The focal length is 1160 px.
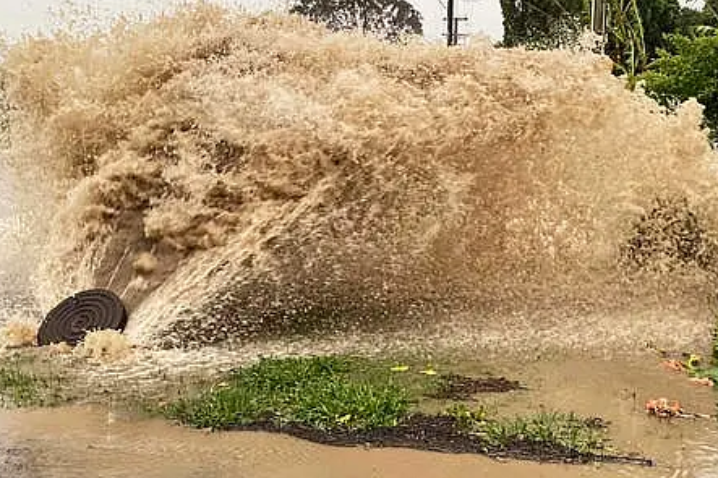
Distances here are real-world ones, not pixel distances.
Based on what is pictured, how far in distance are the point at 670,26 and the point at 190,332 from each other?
37498mm

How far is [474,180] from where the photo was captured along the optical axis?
9594mm

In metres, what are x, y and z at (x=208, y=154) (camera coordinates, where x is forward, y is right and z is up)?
(9.51, -1.24, 0.69)

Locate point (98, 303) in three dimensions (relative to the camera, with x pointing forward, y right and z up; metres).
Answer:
(8.93, -2.00, -0.50)

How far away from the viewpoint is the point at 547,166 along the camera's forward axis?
9.75 m

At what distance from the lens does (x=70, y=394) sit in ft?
23.6

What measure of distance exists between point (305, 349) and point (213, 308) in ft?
3.46

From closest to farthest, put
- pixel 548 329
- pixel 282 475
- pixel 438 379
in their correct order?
pixel 282 475 < pixel 438 379 < pixel 548 329

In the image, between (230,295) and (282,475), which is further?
(230,295)

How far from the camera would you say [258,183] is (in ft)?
30.6

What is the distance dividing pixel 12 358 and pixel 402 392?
2970mm

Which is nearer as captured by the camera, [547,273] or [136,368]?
[136,368]

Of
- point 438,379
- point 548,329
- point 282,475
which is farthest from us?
point 548,329

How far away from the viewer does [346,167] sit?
30.5ft

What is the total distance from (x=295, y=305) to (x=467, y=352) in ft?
5.85

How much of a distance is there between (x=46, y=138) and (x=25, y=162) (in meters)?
0.60

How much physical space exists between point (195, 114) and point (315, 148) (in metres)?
1.12

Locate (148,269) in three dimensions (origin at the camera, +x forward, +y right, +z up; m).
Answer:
(9.43, -1.71, -0.25)

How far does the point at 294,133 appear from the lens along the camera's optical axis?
9.23 meters

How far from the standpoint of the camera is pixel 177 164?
31.4ft

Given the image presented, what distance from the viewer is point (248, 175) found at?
30.7 feet

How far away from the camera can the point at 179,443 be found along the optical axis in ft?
20.3

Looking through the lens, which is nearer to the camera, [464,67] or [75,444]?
[75,444]
